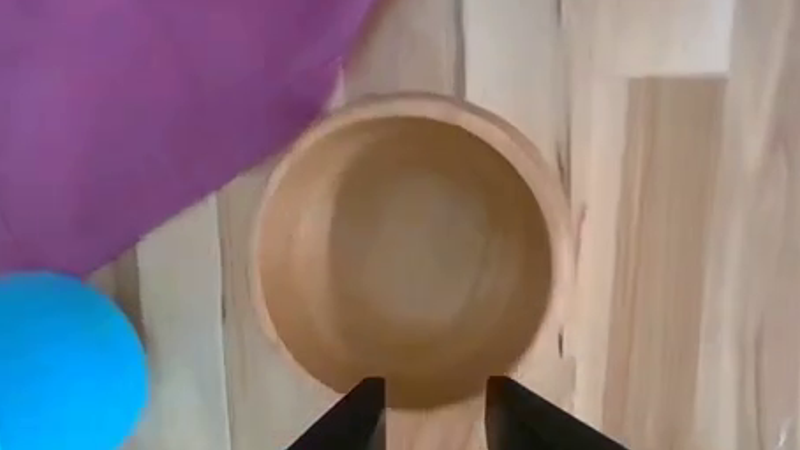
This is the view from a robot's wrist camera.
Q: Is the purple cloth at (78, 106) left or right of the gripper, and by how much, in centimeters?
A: 12.9 cm left, more or less.
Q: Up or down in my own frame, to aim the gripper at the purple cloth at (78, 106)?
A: It's up.
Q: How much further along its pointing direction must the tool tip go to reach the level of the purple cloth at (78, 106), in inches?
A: Estimated 5.2 in.
